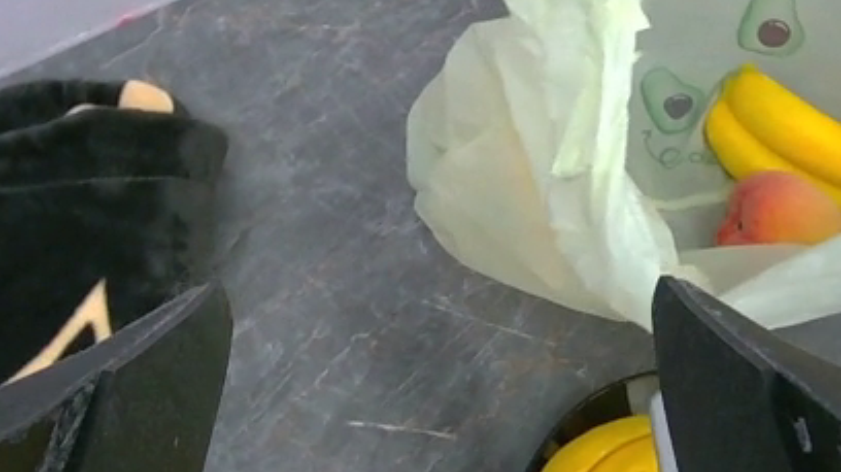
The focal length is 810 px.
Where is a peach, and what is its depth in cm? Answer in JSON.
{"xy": [778, 207], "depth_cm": 49.9}
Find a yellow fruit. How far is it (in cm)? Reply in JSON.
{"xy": [811, 139], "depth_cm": 52.7}
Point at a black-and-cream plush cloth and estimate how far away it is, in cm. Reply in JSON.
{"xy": [9, 225], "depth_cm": 47.0}
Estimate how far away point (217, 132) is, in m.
0.531
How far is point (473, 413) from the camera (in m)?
0.511
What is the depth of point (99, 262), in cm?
46.3
